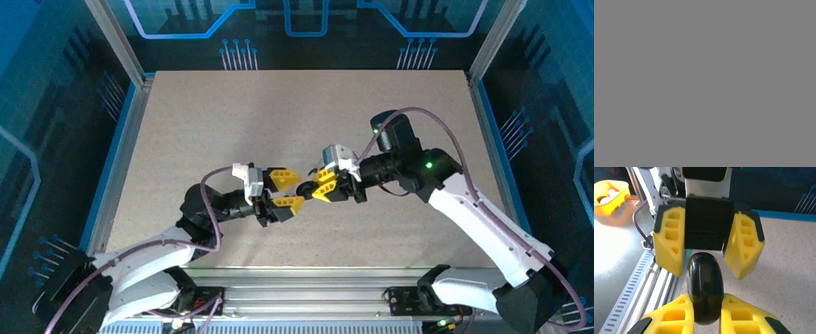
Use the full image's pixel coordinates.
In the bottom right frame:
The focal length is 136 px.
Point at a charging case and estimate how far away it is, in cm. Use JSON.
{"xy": [704, 282], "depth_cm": 7.7}
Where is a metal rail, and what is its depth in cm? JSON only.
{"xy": [636, 292], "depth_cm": 39.0}
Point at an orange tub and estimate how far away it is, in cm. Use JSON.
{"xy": [609, 191], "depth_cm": 72.5}
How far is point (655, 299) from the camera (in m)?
0.380
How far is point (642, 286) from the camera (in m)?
0.402
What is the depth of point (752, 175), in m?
0.603
